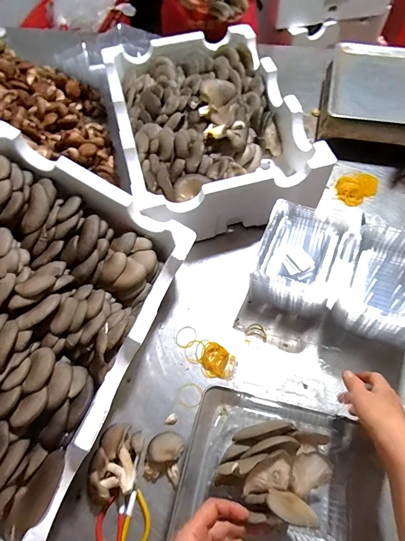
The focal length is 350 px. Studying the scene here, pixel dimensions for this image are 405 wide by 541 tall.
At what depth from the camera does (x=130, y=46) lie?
3.725ft

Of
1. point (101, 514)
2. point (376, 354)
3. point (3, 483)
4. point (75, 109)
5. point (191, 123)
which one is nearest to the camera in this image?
point (3, 483)

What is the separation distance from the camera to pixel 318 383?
65.5 centimetres

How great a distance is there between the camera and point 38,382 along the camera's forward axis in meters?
0.532

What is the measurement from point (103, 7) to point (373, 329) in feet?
5.915

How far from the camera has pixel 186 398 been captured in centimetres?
66.0

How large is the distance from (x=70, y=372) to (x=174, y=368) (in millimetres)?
201

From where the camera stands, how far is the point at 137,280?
2.112 feet

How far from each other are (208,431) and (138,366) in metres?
0.212

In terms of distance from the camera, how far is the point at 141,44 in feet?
3.797

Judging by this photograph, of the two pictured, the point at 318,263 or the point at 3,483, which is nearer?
the point at 3,483

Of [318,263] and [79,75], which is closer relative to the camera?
[318,263]

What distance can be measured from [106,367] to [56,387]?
0.260 feet

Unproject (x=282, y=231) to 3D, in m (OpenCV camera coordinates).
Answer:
(0.163, -0.080, 0.713)

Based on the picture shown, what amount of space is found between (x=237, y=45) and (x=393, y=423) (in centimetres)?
96.7

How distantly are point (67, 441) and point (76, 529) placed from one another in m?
0.154

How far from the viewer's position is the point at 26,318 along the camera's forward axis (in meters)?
0.564

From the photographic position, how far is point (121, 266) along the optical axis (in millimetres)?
644

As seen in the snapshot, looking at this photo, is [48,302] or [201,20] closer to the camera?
[48,302]

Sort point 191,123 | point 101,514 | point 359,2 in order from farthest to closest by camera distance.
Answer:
point 359,2, point 191,123, point 101,514

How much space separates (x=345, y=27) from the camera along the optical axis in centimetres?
126.6

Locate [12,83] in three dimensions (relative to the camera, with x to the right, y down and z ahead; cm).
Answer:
(-50.5, -49.5, 92.7)

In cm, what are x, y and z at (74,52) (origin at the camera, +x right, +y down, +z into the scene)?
(-37.6, -64.2, 102.8)
